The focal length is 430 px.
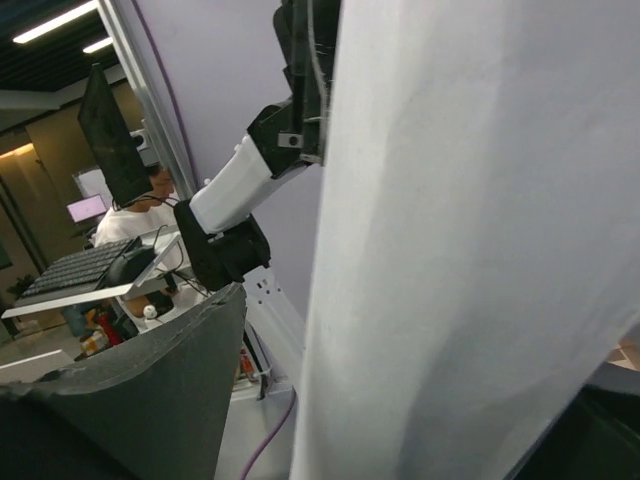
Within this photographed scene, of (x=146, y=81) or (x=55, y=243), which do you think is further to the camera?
(x=55, y=243)

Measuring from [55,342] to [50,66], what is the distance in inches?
90.92

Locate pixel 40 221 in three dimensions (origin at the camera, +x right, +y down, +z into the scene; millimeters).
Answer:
(-2524, -167, 4031)

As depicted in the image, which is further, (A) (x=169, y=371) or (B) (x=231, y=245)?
(B) (x=231, y=245)

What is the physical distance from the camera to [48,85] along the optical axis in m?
3.89

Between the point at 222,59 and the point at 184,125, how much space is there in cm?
14.7

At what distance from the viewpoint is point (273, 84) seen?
2.577 ft

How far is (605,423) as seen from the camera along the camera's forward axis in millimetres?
51

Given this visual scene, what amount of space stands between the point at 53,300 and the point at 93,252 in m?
0.13

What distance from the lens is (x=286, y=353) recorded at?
56.7cm

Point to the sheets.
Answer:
(482,200)

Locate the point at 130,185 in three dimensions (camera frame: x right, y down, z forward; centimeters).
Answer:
(-33.7, -9.7, 78.8)

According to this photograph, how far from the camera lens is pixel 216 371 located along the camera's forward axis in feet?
0.38

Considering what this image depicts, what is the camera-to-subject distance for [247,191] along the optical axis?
48.3 cm

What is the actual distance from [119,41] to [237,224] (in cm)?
46.4

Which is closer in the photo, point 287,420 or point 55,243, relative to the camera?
point 287,420

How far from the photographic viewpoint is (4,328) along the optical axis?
13.956 ft

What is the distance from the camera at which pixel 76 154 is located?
12.821ft
